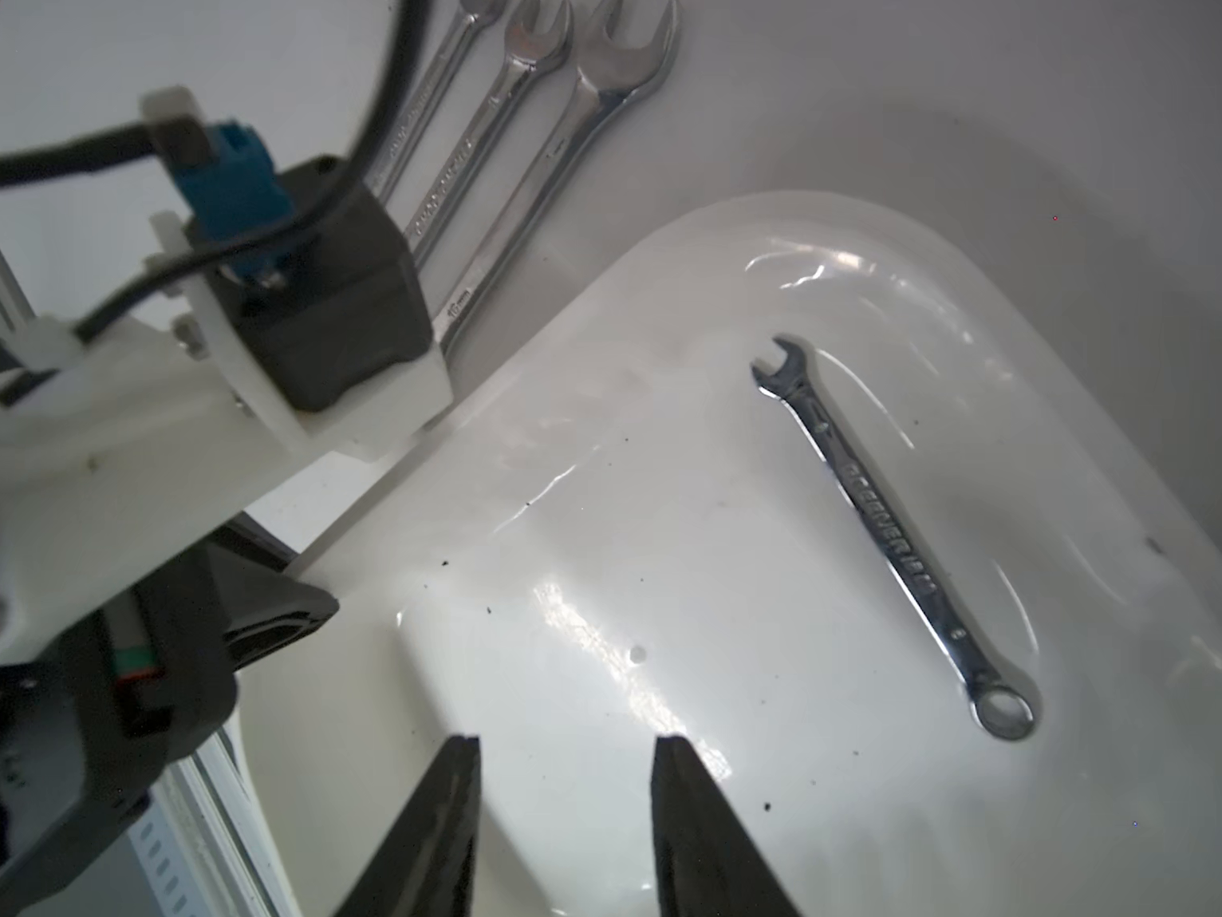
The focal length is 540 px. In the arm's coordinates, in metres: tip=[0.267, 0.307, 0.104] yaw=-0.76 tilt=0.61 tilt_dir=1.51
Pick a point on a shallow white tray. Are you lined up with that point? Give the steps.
Shallow white tray: at (615, 565)
Spot straight below the gripper: (666, 619)
Offset right in the picture ≈ -0.018 m
Offset up in the picture ≈ 0.015 m
Picture right, in the arm's axes = (cos(yaw), sin(yaw)) = (cos(-0.76), sin(-0.76)) = (0.725, -0.689)
Picture up, in the arm's axes = (-sin(yaw), cos(yaw)) = (0.689, 0.725)
Move = offset right · picture right + offset up · picture up = -0.018 · (0.725, -0.689) + 0.015 · (0.689, 0.725) = (-0.003, 0.023) m
New position = tip + move = (0.267, 0.307) + (-0.003, 0.023) = (0.264, 0.330) m
Distance to move = √((-0.003)² + 0.023²) = 0.023 m
Lined up (within 0.02 m)? 0.023 ≥ 0.02, so no
